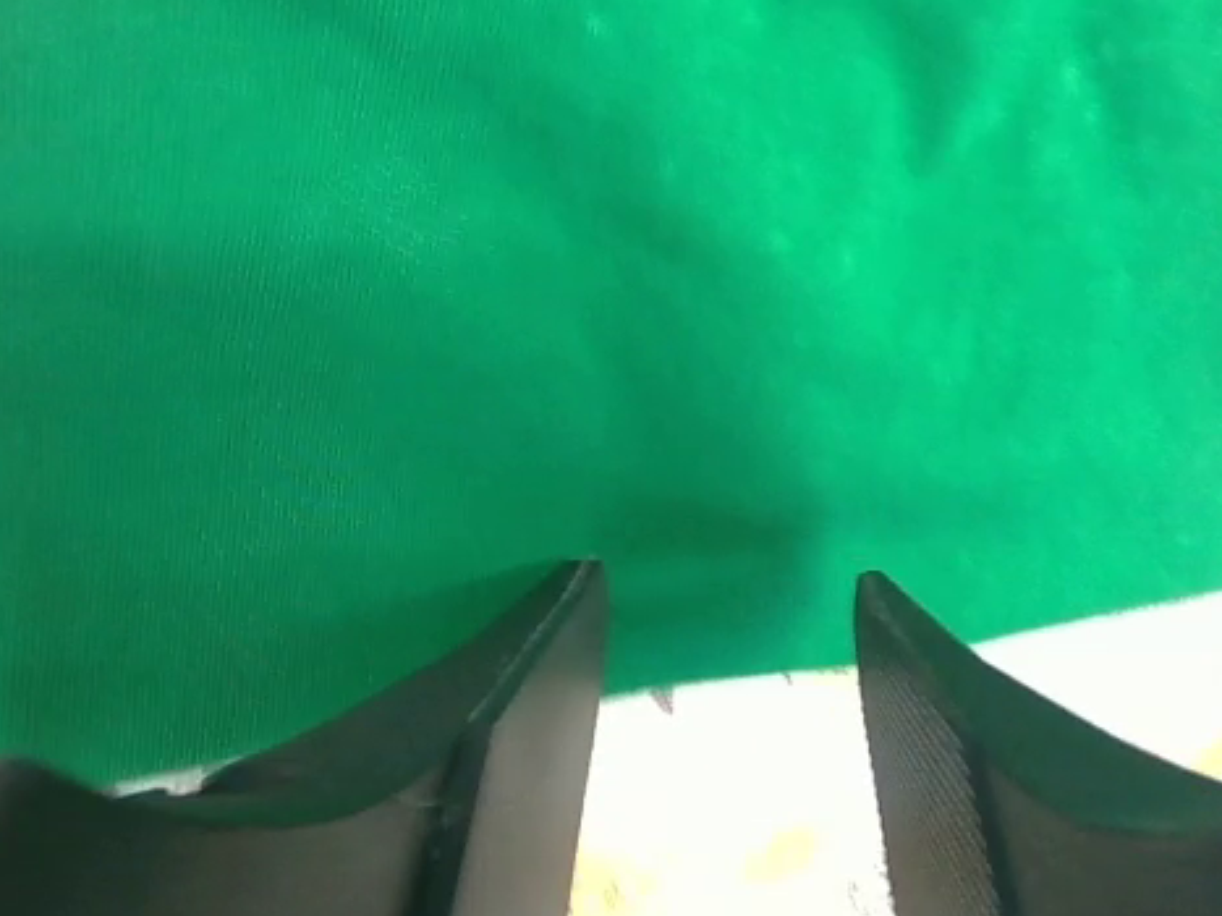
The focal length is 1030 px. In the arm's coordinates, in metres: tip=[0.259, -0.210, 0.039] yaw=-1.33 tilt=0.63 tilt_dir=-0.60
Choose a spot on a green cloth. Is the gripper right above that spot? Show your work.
Green cloth: at (741, 213)
Where the gripper would land: (667, 532)
Offset right in the image ≈ 0.012 m
Offset up in the image ≈ 0.050 m
Image right, in the arm's axes = (cos(yaw), sin(yaw)) = (cos(-1.33), sin(-1.33)) = (0.238, -0.971)
Image up, in the arm's axes = (-sin(yaw), cos(yaw)) = (0.971, 0.238)
Move = offset right · image right + offset up · image up = 0.012 · (0.238, -0.971) + 0.050 · (0.971, 0.238) = (0.051, 0.000) m
New position = tip + move = (0.259, -0.210) + (0.051, 0.000) = (0.310, -0.210) m
Distance to move = √(0.051² + 0.000²) = 0.051 m
Lined up (within 0.02 m)? 0.051 ≥ 0.02, so no
